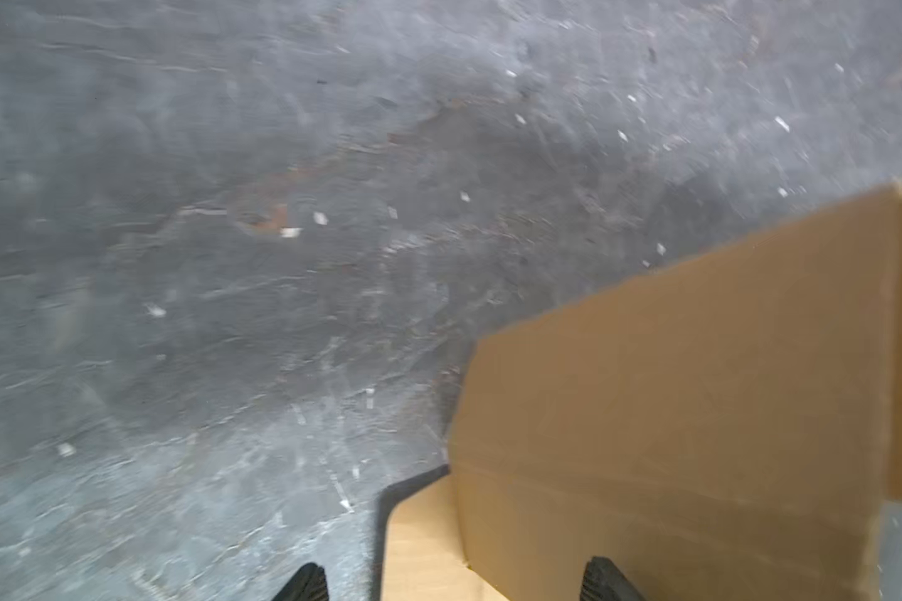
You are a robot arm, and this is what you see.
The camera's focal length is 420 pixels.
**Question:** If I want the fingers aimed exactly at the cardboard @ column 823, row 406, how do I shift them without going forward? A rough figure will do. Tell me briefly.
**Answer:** Approximately 6 cm right and 5 cm up.

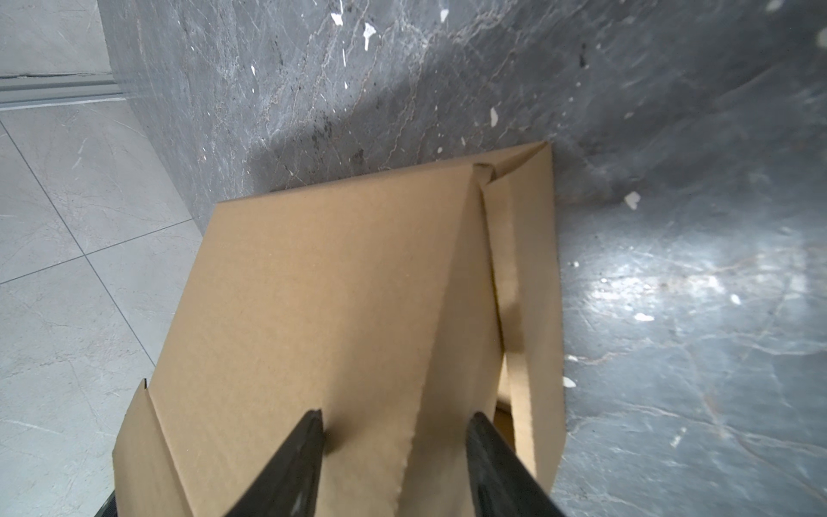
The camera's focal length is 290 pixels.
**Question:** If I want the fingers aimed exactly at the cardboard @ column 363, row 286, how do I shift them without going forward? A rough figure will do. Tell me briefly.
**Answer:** Approximately 1 cm left and 3 cm up.

